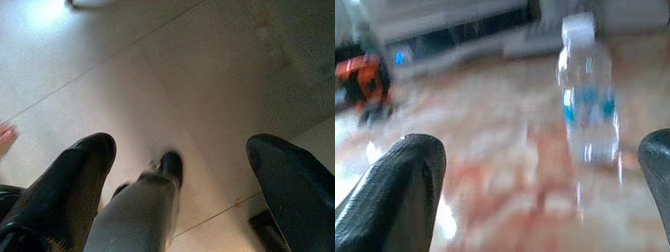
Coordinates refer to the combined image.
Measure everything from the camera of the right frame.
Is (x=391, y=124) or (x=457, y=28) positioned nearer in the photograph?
(x=391, y=124)

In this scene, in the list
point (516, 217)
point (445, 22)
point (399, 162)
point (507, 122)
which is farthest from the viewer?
point (445, 22)

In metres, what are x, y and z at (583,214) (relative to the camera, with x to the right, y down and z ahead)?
(0.063, 0.069, 0.273)

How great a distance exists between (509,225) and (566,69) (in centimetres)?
14.3

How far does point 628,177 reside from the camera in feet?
0.980

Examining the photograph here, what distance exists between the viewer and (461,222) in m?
0.305

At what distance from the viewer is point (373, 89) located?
740 mm

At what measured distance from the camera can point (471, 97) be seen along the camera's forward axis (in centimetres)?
62.4

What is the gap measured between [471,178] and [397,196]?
0.990ft

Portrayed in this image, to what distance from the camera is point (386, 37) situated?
3.320 ft

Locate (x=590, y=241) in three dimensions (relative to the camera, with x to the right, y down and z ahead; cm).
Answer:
(6.2, 8.1, 24.6)

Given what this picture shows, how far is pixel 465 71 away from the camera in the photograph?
810 mm

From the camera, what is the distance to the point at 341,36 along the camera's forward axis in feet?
3.684

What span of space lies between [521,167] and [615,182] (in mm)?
101

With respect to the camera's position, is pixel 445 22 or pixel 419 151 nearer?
pixel 419 151

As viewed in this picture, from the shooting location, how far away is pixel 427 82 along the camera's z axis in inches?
31.98

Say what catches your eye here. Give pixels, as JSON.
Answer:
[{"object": "clear water bottle", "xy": [586, 89]}]

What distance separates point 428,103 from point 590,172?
40.6 centimetres
